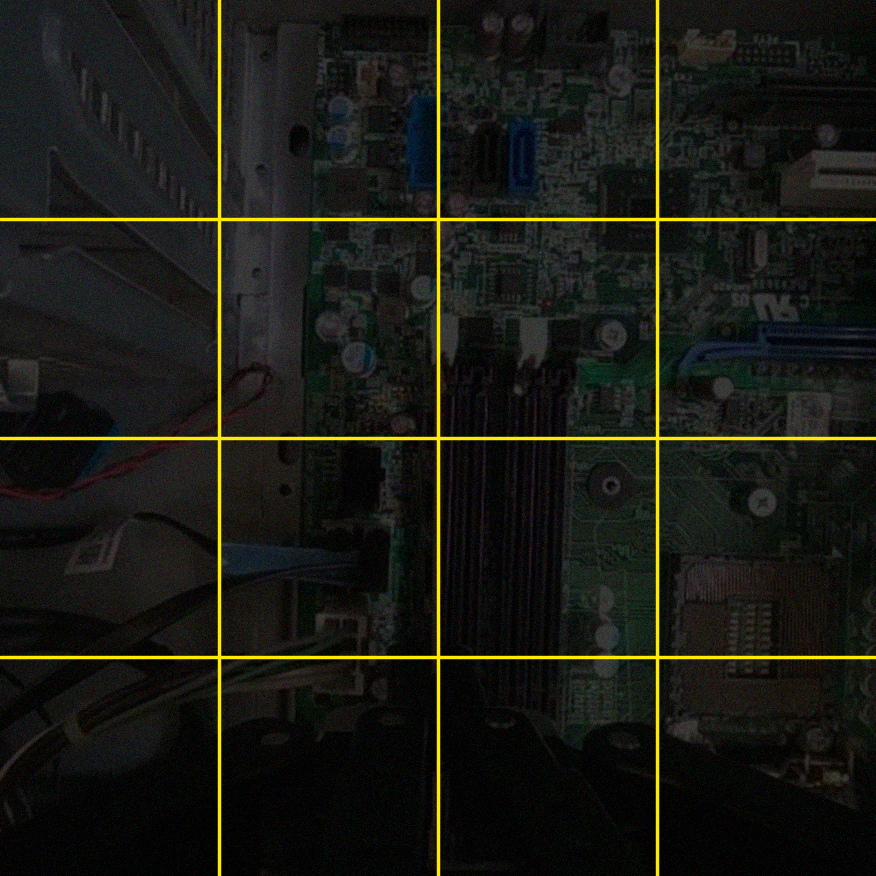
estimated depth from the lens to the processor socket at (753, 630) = 18.6 cm
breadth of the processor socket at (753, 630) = 4.3 cm
